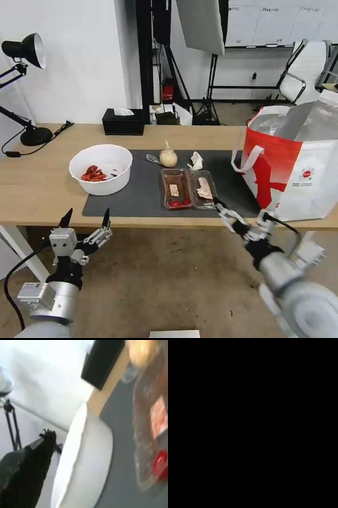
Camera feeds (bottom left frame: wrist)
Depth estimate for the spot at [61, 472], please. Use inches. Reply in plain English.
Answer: The spot at [61, 472] is at a depth of 24.4 in.
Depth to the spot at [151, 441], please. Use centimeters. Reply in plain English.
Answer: The spot at [151, 441] lies at roughly 31.8 cm from the camera.
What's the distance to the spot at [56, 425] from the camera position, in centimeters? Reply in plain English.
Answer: The z-distance from the camera to the spot at [56, 425] is 120.0 cm.
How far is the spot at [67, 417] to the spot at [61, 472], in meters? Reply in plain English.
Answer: The vector from the spot at [67, 417] to the spot at [61, 472] has a length of 0.549 m.
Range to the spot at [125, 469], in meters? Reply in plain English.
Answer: Seen from the camera, the spot at [125, 469] lies at a depth of 0.400 m.
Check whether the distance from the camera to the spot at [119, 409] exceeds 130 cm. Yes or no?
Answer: No.
